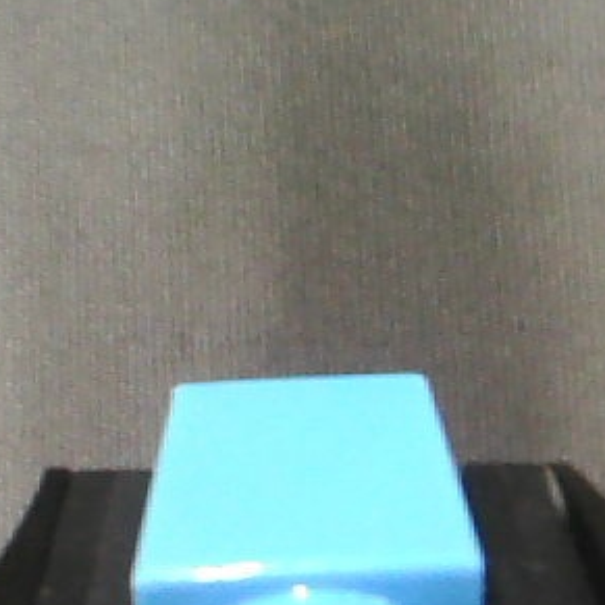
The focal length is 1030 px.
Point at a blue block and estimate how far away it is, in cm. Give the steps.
Position in the image: (308, 579)
Edges: (134, 586), (483, 586)
Size in the image = 483 - 134 = 349 px
True size ~ 2.7 cm
Distance from the camera = focal length * true size / size in the image = 1030 * 2.7 / 349 = 8.0 cm
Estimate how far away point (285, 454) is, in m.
0.09
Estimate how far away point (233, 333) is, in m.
0.26
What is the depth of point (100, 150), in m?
0.27
